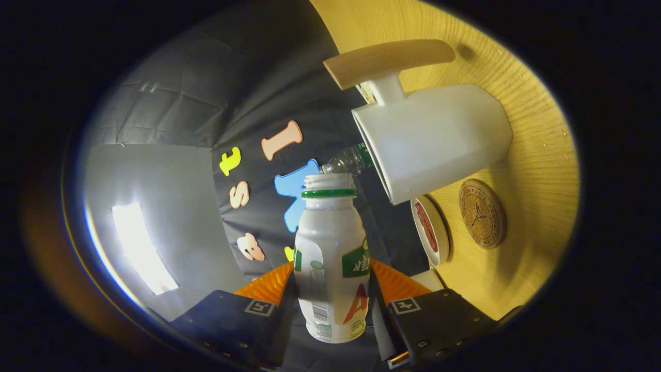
Less than 31 millimeters between the lens and the white cup at (x=434, y=139)? Answer: No.
What distance is point (x=444, y=157) from the camera at? Answer: 68 millimeters.
distance camera the white juice bottle at (x=331, y=258) Answer: 93 millimeters.
Give me the difference in range between point (x=241, y=189) and point (x=357, y=313), the first being farther. Answer: 969 millimeters.
